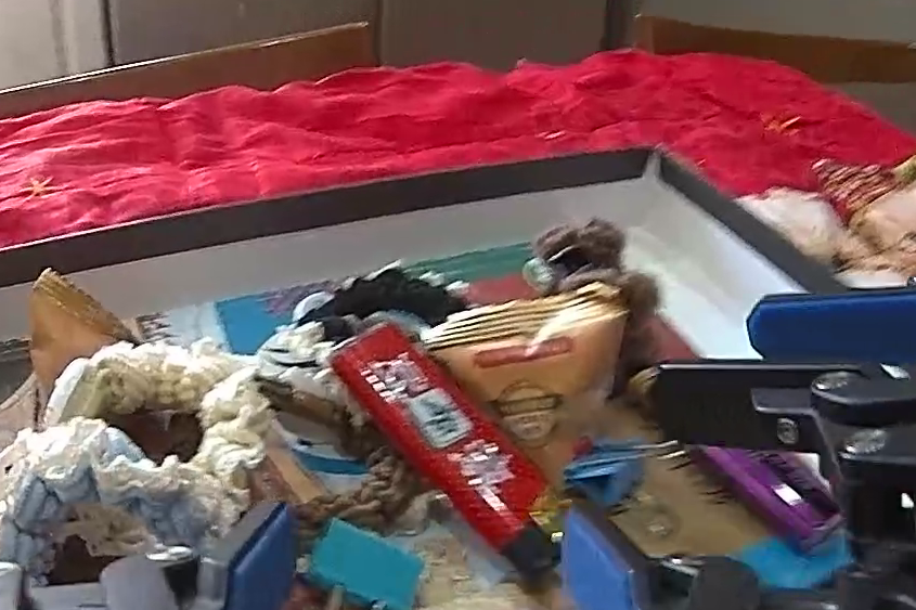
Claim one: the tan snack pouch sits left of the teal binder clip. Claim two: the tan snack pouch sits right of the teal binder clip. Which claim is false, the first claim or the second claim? the first claim
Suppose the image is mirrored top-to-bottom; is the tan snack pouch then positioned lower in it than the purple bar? yes
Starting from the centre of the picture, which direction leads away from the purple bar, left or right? left
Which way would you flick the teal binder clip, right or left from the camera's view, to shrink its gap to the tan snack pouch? right
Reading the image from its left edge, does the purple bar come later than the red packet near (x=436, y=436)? yes
